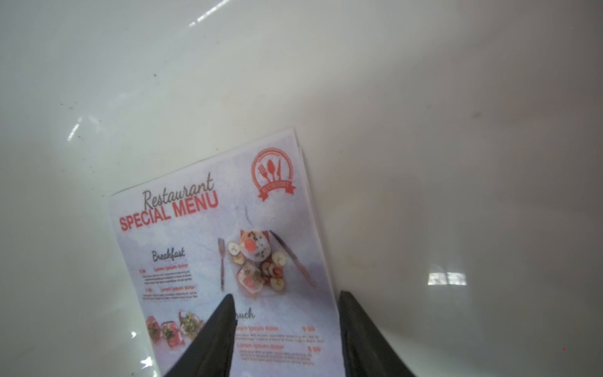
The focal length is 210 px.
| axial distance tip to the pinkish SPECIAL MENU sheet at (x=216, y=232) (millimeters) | 29 |
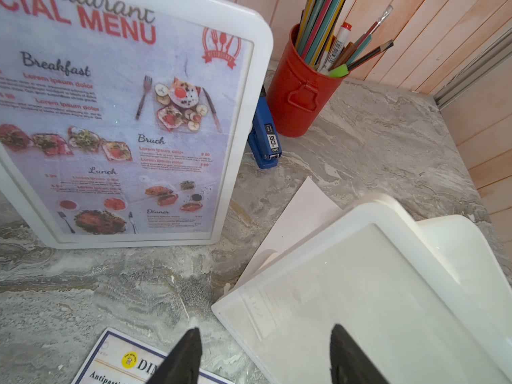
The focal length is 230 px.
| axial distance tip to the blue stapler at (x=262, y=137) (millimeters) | 260 |
